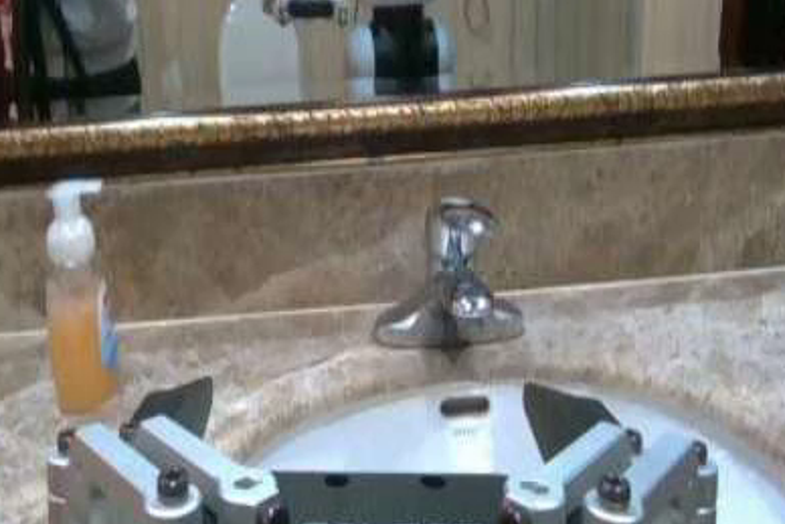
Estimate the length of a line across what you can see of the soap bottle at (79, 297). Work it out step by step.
Real size ≈ 4.2 cm
Edges: (48, 300), (106, 296)
Apparent size = √((106 - 48)² + (300 - 296)²) = 58 px
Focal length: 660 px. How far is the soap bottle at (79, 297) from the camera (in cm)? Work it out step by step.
Distance = focal length · real size / apparent size = 660 · 4.2 / 58 = 47.8 cm
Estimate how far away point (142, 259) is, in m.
0.565
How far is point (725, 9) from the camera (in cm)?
165.3
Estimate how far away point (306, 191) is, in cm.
54.7
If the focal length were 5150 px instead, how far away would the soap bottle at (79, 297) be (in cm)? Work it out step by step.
Distance = focal length · real size / apparent size = 5150 · 4.2 / 58 = 372.9 cm
